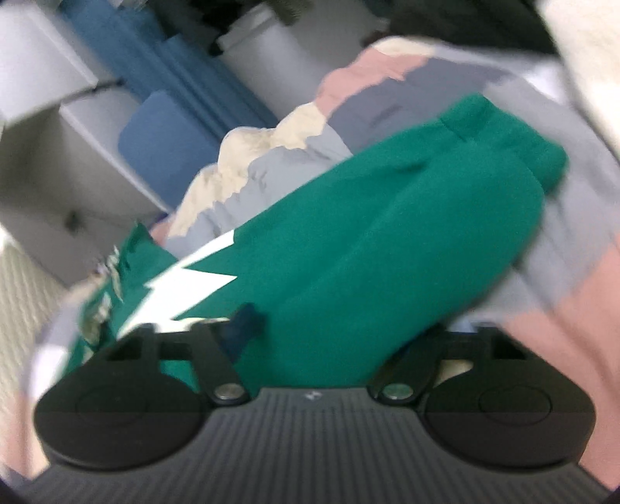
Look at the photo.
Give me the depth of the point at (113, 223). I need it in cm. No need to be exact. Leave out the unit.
133

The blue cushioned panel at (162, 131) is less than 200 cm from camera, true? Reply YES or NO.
YES

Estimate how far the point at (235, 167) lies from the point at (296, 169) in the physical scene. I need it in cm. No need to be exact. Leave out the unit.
23

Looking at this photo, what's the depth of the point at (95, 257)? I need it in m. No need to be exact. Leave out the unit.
1.28

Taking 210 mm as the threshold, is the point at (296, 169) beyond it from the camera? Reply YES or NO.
YES

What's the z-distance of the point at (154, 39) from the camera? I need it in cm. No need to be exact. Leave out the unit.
142

